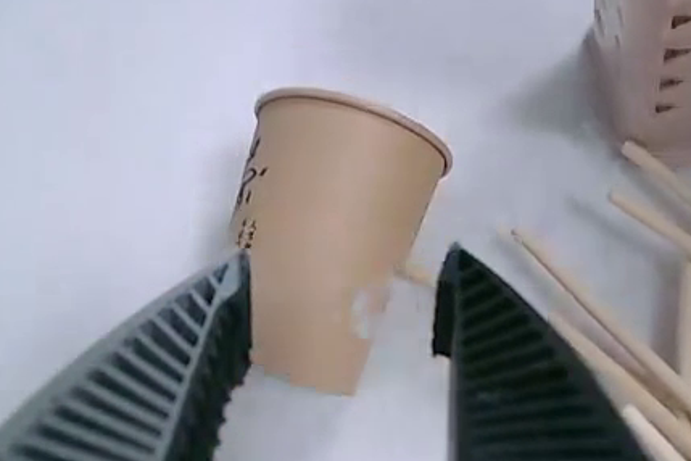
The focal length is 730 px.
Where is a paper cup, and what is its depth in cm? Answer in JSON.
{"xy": [342, 171], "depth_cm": 22.4}
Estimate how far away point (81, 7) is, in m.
0.416
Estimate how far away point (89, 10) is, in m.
0.411
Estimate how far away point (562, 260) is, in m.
0.253
